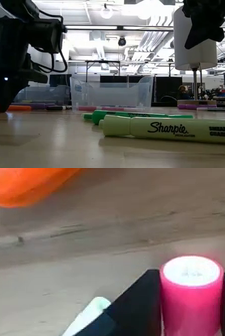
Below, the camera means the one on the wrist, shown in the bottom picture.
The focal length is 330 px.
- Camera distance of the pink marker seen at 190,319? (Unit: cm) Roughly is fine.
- Close to 9 cm.
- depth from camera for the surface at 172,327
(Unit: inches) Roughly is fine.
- The surface at 172,327 sits about 4 in away.
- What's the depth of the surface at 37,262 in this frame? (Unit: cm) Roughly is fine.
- 11 cm.
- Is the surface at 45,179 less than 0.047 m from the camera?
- nope
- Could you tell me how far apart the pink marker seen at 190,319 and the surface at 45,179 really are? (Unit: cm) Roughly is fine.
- 5 cm
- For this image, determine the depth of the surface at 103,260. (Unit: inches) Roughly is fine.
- The depth is 4 in.
